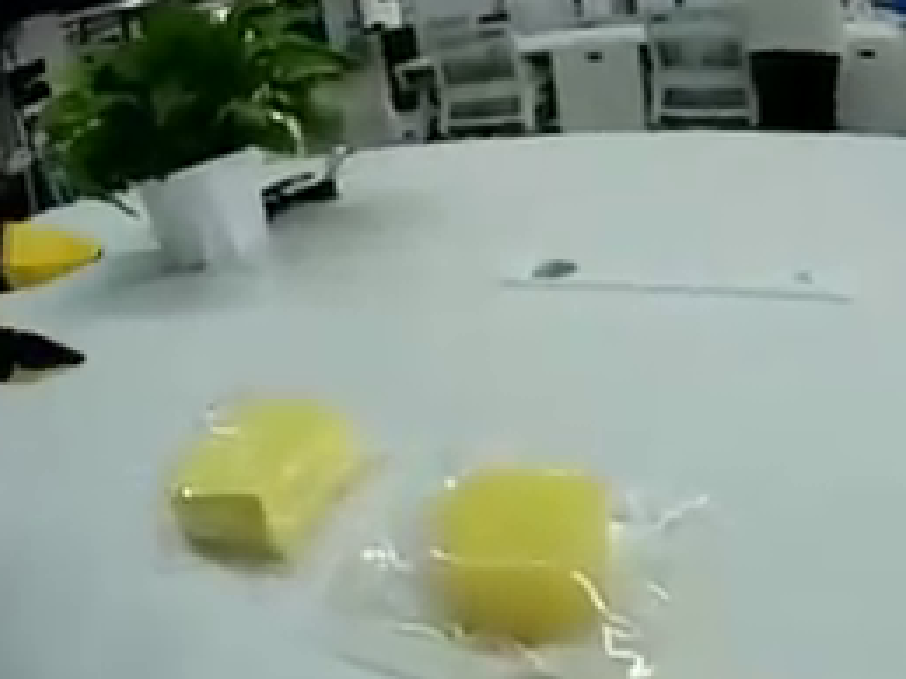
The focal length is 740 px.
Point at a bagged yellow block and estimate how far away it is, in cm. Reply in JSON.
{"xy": [271, 467], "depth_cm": 36.4}
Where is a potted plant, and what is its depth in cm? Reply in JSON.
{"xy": [169, 117], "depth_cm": 67.9}
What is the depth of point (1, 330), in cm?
31.9
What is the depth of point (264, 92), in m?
0.751
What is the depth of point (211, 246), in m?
0.816
